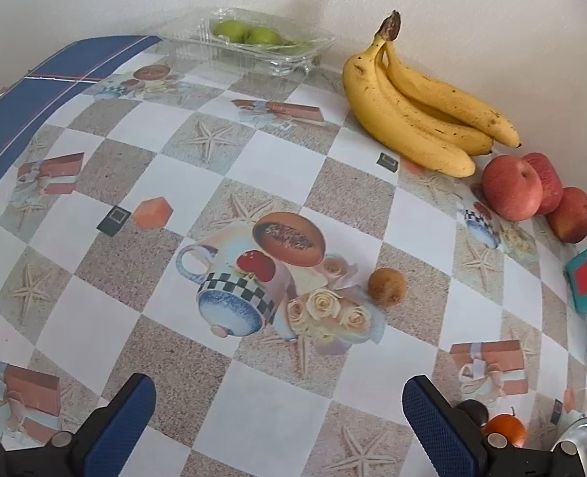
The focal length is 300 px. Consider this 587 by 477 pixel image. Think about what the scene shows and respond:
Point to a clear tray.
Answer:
(266,45)

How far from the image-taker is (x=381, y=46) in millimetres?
269

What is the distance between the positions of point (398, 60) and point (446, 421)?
32.7 cm

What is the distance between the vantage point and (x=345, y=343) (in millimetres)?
181

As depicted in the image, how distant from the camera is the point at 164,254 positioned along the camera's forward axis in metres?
0.192

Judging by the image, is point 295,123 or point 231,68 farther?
point 231,68

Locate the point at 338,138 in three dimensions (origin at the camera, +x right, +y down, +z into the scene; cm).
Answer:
(4.4, -9.8, 27.7)

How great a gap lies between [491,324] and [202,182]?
26.6 cm

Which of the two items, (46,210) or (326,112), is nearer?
(46,210)

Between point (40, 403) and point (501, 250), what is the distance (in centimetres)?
41.3

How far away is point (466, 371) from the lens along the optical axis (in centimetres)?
18.3

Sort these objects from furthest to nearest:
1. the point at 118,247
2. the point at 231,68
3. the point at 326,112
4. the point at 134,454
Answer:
the point at 231,68
the point at 326,112
the point at 118,247
the point at 134,454

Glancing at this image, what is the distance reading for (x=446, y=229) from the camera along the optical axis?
0.799ft

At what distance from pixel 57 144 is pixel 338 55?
1.168 ft

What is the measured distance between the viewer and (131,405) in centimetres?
7.5

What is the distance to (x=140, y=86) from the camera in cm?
28.9

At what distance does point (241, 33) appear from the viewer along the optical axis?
32.7cm

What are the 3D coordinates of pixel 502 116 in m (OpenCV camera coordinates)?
(0.240, -0.153, 0.263)
